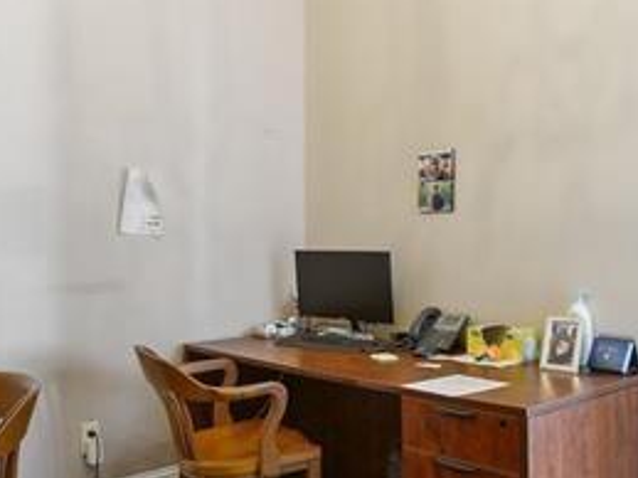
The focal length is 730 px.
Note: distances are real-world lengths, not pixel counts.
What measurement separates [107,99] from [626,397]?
2.19m

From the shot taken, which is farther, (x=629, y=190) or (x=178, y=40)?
(x=178, y=40)

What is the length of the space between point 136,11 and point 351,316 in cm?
159

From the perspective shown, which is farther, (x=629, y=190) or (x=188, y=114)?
(x=188, y=114)

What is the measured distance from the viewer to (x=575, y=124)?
2.67 metres

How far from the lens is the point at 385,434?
3.10 meters

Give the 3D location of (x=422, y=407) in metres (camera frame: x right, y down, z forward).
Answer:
(0.30, 0.51, 2.24)

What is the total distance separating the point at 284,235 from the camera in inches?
141

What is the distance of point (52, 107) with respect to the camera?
277 centimetres

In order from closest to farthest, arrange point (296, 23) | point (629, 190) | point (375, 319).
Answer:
point (629, 190)
point (375, 319)
point (296, 23)

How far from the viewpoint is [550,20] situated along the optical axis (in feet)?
8.97

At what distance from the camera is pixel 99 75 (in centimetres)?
291

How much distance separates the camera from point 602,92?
2.60 meters

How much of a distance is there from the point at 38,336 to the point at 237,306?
0.95 meters

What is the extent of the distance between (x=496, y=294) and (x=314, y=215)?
109cm

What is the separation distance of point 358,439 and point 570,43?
1.81 meters

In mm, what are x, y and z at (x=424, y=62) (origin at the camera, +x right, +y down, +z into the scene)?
(441, -753, 3155)

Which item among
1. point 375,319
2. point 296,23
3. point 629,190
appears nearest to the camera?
point 629,190

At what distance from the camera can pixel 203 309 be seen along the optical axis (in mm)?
3250

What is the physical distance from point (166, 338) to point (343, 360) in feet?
2.77

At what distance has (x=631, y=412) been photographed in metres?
2.41

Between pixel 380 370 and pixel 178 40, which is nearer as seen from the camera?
pixel 380 370

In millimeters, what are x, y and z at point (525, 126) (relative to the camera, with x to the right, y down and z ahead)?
(766, -422, 2807)
